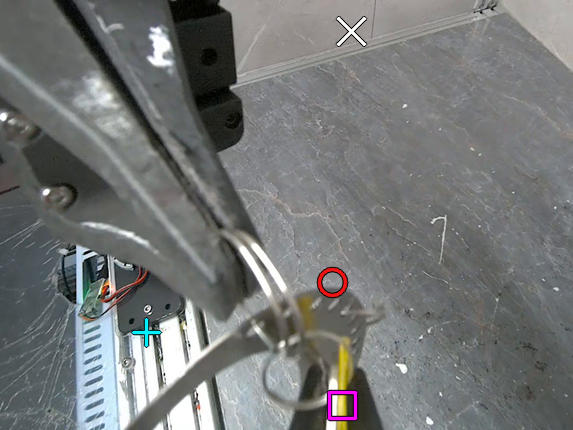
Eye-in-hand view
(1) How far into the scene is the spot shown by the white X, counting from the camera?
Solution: 0.71 metres
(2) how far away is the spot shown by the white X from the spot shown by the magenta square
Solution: 0.75 metres
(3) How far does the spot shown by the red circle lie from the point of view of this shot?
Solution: 0.46 metres
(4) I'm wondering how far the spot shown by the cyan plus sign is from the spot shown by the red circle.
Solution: 0.22 metres
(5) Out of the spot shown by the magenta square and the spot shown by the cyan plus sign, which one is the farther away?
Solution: The spot shown by the cyan plus sign
